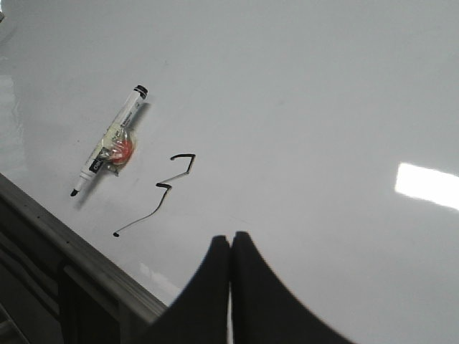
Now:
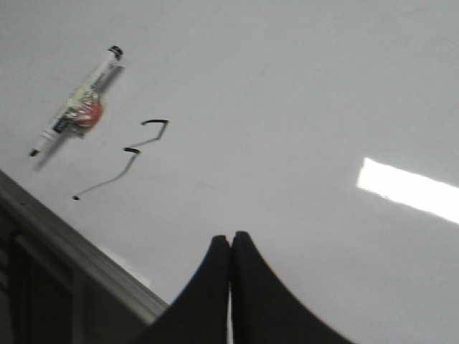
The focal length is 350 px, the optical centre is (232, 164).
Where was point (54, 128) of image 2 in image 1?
[90, 168]
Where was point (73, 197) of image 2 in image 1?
[113, 234]
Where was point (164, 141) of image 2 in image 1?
[193, 175]
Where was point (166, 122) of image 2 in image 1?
[193, 156]
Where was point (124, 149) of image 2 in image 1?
[156, 184]
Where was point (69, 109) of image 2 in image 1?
[103, 149]
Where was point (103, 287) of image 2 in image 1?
[147, 321]
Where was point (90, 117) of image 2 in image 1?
[122, 155]
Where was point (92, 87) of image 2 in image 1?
[121, 126]
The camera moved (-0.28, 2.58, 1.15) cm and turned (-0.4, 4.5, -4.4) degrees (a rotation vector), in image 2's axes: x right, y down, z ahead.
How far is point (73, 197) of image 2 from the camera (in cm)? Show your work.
In image 1: (113, 234)
Lens distortion: small
Without the rotation = (113, 234) rotated by (0.4, -4.5, 4.4) degrees = (76, 223)
Disparity in y = 223 - 197 = 26 px
Pixels from centre = 223 - 164 = 59 px
Depth = (focal length * move down - pixels from centre * move ahead) / disparity = (350 * 2.58 - 59 * 1.15) / 26 = (903 - 67.85) / 26 = 835.15 / 26 = 32.1 cm
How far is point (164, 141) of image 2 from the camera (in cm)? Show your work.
In image 1: (193, 175)
Lens distortion: small
Without the rotation = (193, 175) rotated by (0.4, -4.5, 4.4) degrees = (164, 169)
Disparity in y = 169 - 141 = 28 px
Pixels from centre = 169 - 164 = 5 px
Depth = (focal length * move down - pixels from centre * move ahead) / disparity = (350 * 2.58 - 5 * 1.15) / 28 = (903 - 5.75) / 28 = 897.25 / 28 = 32.0 cm
